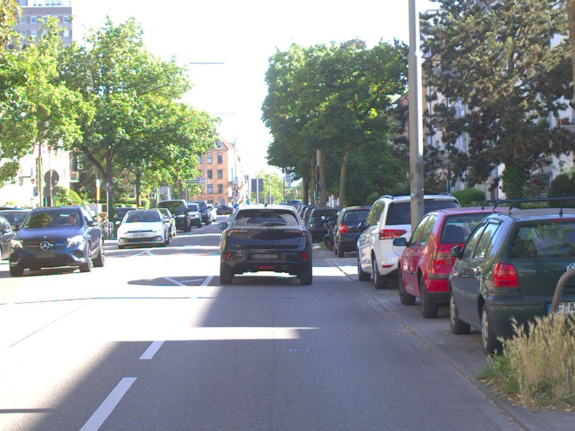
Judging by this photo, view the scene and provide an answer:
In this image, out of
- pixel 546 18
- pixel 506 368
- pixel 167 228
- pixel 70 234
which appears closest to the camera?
pixel 506 368

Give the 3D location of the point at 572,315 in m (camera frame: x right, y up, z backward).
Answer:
(2.62, -0.92, -12.96)

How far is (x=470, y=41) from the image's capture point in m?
45.7

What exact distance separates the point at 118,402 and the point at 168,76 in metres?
64.3

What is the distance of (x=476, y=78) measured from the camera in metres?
46.1

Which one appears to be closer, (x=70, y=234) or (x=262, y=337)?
(x=262, y=337)

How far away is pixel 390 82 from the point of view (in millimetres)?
48157

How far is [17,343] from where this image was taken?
15768 mm

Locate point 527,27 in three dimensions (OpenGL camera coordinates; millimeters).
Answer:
(8091, 6310, -47719)

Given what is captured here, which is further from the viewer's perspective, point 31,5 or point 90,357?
point 31,5

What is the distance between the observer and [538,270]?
13.2 meters

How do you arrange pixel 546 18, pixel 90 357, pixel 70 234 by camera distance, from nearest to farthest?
1. pixel 90 357
2. pixel 70 234
3. pixel 546 18

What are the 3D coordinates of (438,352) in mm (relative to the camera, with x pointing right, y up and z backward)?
(1602, -1450, -15042)

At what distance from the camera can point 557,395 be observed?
10693 millimetres

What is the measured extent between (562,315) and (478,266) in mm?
1798

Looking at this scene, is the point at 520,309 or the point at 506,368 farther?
the point at 520,309

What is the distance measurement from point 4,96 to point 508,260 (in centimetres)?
2298

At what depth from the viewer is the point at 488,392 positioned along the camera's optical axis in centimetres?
1162

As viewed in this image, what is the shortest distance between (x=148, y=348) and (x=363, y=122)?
32481mm

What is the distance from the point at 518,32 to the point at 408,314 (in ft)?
101

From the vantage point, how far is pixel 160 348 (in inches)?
597

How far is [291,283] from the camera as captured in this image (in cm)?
2784

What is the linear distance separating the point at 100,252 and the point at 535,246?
21004 millimetres
